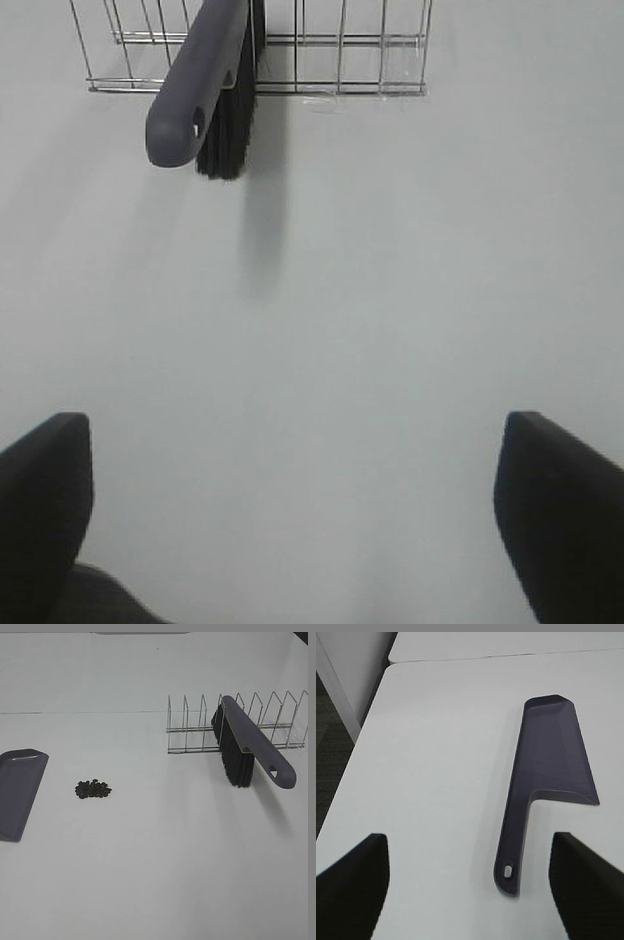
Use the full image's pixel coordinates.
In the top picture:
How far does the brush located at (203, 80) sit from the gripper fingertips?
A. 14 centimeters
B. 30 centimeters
B.
